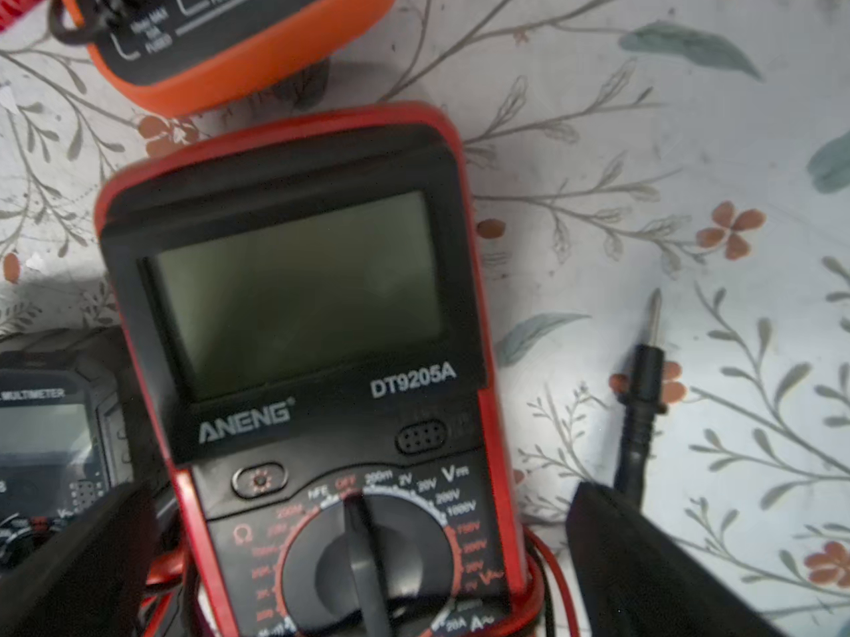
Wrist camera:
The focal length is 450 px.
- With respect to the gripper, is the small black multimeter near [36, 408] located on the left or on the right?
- left
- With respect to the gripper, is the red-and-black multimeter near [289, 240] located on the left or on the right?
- left
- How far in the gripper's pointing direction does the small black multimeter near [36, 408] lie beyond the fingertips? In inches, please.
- around 1.6 in
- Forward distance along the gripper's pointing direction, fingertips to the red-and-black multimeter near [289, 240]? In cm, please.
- around 3.0 cm
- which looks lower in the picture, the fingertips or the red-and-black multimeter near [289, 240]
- the fingertips
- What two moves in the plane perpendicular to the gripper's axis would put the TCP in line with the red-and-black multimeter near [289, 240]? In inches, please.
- left 0.7 in and up 1.8 in
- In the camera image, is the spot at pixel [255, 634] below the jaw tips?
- yes
